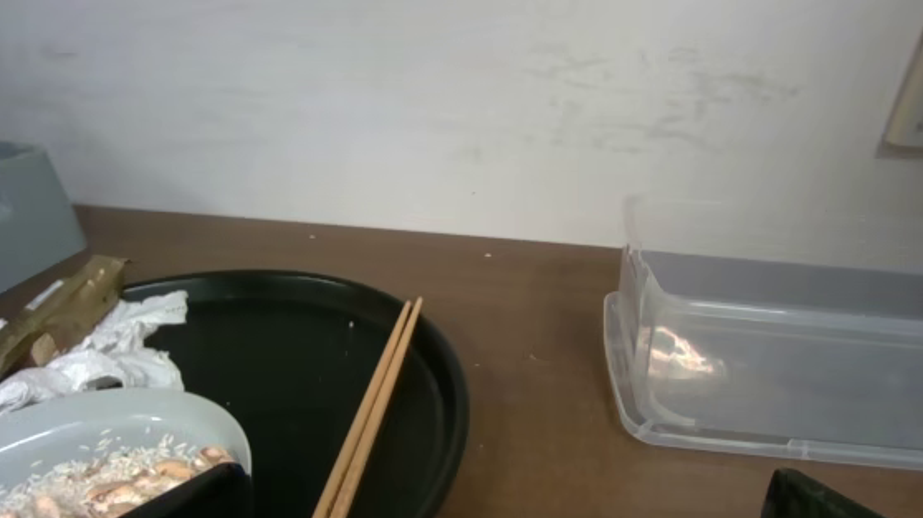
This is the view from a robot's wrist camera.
How far ahead of the fingertips is the round black tray at (275, 346), measured along the gripper's pointing direction, in cm?
28.9
Please give the horizontal and the vertical move that line up the jaws with the food at (73, 498). In cm, please. Use signs: + is right and down.
[-22.2, 13.7]
Should the end effector go left or right so it's aligned with the round black tray at (275, 346)?
left
The food at (73, 498) — how far ahead of the fingertips along the approach axis, in cm?
13.1
